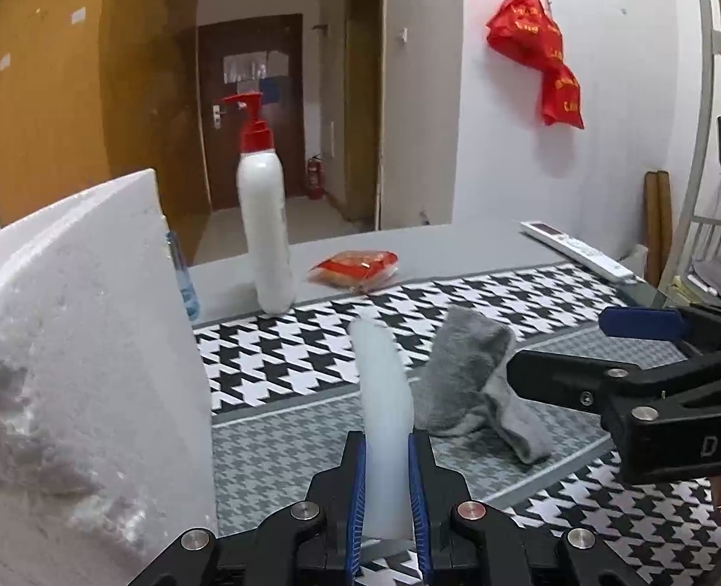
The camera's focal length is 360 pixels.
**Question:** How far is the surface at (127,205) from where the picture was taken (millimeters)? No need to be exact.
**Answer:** Somewhere near 128 mm.

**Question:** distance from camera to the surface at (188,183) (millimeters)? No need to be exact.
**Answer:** It's about 2482 mm away.

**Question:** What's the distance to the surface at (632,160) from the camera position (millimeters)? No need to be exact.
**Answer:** 1499 mm from the camera.

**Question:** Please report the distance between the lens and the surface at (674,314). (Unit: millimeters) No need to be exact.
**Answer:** Looks like 143 mm.

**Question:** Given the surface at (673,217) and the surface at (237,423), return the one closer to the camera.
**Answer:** Looks like the surface at (237,423).

